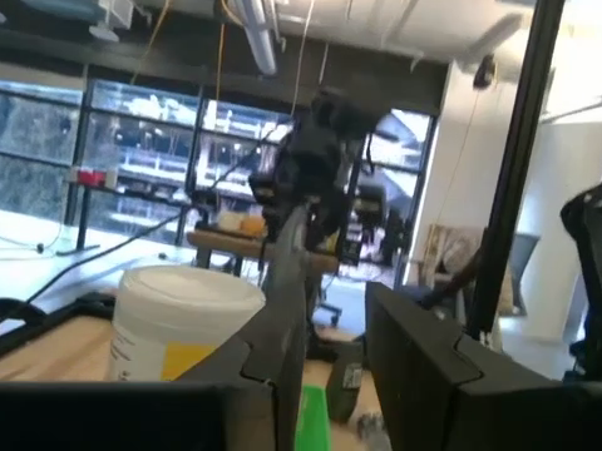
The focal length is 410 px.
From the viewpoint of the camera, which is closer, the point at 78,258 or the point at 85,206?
the point at 78,258

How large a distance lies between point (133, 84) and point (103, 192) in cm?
128.3

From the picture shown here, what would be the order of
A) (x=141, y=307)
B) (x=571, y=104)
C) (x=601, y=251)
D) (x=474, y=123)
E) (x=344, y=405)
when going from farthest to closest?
1. (x=474, y=123)
2. (x=571, y=104)
3. (x=601, y=251)
4. (x=344, y=405)
5. (x=141, y=307)

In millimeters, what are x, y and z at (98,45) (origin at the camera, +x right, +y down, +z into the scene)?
(-2276, -2022, 4558)

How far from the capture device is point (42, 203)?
15.375 ft

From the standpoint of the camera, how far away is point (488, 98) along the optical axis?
430.6 centimetres

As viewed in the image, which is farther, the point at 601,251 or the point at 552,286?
the point at 552,286

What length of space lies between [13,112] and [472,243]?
5.060m

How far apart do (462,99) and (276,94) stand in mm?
2015

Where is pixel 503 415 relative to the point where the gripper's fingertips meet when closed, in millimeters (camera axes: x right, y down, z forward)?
(13, 2, -63)

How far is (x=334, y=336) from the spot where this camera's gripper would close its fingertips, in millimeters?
761

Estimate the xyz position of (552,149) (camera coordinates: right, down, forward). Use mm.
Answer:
(2575, -776, 4115)

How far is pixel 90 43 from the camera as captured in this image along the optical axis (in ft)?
14.951

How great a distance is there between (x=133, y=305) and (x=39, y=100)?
17.841ft

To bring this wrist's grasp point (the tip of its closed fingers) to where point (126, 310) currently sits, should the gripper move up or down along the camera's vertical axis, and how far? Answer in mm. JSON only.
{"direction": "down", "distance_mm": 34}

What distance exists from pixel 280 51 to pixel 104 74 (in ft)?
6.570

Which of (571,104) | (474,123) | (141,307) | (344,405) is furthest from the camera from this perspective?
(474,123)

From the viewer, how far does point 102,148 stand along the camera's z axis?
15.210ft

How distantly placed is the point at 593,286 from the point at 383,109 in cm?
58.7

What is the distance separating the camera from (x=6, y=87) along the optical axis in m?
4.623

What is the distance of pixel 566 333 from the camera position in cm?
409.1

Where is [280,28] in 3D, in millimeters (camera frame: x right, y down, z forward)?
(-225, -2150, 4425)

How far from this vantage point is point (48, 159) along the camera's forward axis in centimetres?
466.2

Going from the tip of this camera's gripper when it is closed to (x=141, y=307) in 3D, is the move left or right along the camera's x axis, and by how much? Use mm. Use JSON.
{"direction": "left", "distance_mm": 112}

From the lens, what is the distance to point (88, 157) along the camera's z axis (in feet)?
15.241

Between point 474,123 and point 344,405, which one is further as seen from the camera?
point 474,123

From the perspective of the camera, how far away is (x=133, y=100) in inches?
181.04
